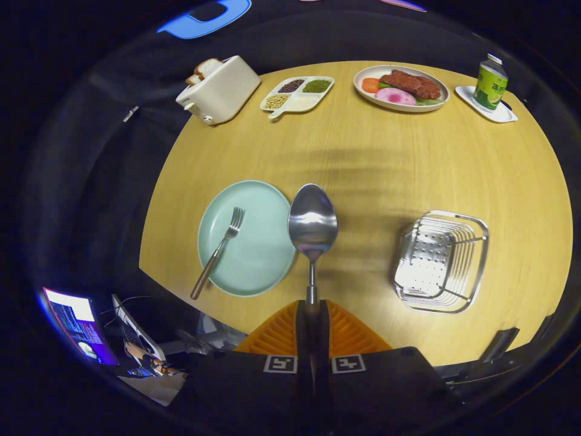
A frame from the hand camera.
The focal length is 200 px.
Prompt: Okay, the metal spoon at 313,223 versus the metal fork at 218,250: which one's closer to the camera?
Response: the metal spoon

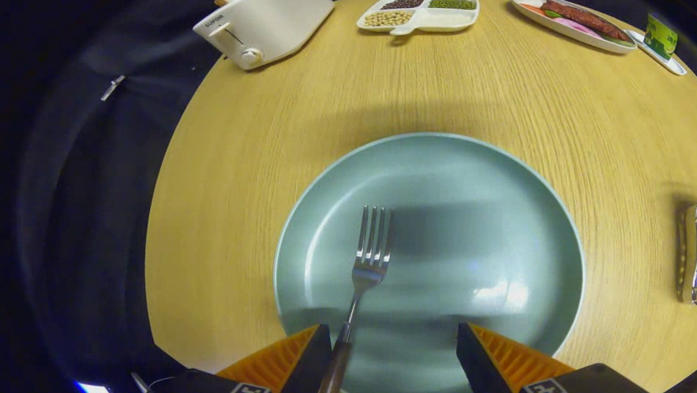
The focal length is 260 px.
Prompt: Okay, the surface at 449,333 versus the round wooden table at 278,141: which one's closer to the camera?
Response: the surface at 449,333

